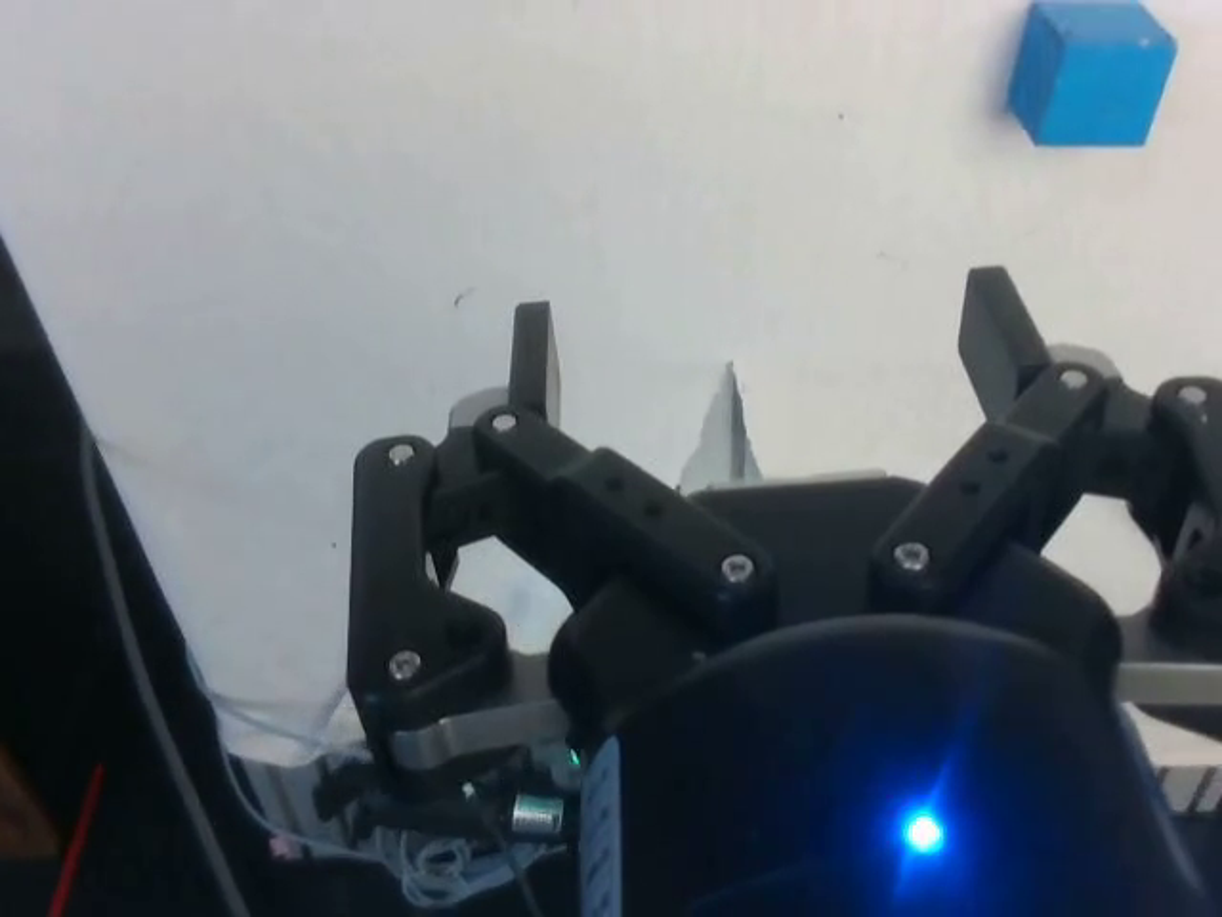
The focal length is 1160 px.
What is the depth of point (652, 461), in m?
0.711
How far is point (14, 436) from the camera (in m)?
1.235
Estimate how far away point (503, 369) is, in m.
0.663
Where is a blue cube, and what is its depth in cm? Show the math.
Pixel: (1093, 71)
Opposite edges: (1009, 73), (1171, 73)
Span in the image = 1171 − 1009 = 162 px
Real span ≈ 7.3 cm
Depth = focal length × real span ÷ span in the image = 1160 × 7.3 ÷ 162 = 52.3 cm
